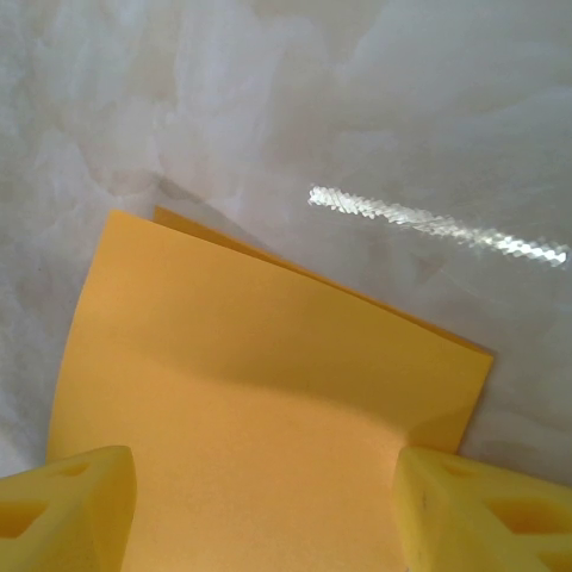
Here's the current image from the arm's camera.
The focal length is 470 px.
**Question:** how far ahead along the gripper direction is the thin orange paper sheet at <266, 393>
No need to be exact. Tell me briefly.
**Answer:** 19 millimeters in the pointing direction.

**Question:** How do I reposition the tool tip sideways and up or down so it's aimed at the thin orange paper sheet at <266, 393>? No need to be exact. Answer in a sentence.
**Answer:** Move 0 millimeters left and 4 millimeters up to align with the thin orange paper sheet at <266, 393>.

